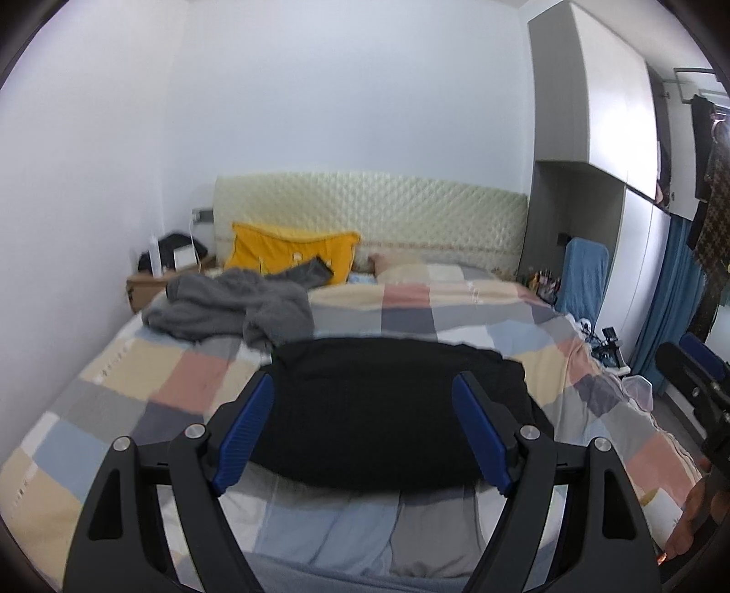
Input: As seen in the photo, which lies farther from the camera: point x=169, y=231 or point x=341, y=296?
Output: point x=169, y=231
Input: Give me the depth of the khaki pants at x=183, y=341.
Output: I don't see the khaki pants anywhere in the frame.
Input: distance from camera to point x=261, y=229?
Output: 1.27 metres
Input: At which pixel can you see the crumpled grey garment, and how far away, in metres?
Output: x=227, y=306, 0.82 metres
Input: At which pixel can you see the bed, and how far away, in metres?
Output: x=138, y=392, 0.50 metres
